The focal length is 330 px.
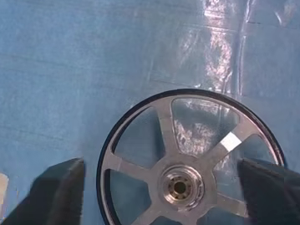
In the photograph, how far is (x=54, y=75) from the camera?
183 mm

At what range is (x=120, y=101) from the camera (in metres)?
0.179

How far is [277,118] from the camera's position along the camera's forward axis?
173 mm

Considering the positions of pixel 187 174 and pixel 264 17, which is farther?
pixel 264 17

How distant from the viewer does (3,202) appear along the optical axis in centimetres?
17.1

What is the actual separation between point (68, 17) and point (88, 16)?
0.036ft

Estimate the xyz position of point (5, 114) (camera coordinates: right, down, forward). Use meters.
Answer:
(-0.081, 0.001, 0.180)

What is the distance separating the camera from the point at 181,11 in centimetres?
18.6

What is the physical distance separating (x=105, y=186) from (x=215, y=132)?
6.2cm

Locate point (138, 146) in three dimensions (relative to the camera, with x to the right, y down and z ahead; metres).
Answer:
(-0.006, 0.018, 0.174)

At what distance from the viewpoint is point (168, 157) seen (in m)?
0.149

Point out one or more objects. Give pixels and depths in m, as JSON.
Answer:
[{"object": "spoked rotor", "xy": [190, 186], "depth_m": 0.143}]

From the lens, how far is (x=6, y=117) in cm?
18.0

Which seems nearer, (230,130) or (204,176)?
(204,176)

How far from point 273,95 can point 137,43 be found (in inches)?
3.01

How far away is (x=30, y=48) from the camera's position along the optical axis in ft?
0.610

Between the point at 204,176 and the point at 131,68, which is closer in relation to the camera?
the point at 204,176

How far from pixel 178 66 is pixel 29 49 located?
0.084 metres
